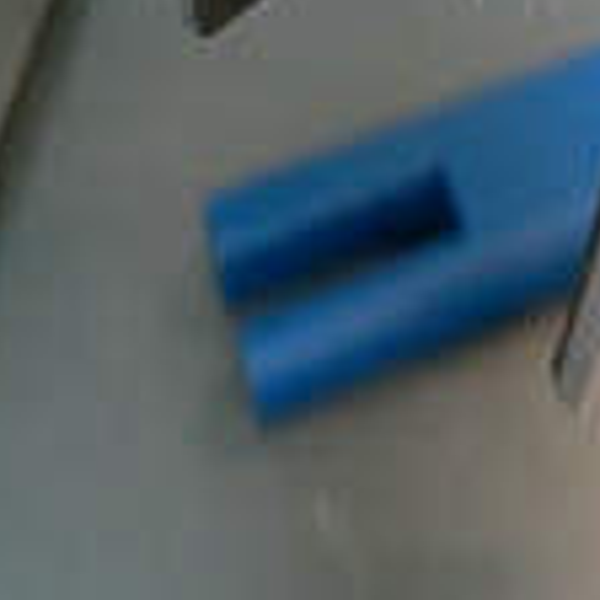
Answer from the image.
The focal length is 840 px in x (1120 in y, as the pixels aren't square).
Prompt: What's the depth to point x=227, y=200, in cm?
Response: About 17.8 centimeters.

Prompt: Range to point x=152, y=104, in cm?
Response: Around 21.5 centimeters.

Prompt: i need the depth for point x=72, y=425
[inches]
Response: 6.9 inches.

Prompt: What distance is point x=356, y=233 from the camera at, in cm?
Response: I'd estimate 18.0 centimeters.

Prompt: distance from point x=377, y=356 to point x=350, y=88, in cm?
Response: About 6.8 centimeters.

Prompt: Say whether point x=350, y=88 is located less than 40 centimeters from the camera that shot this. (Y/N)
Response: Y

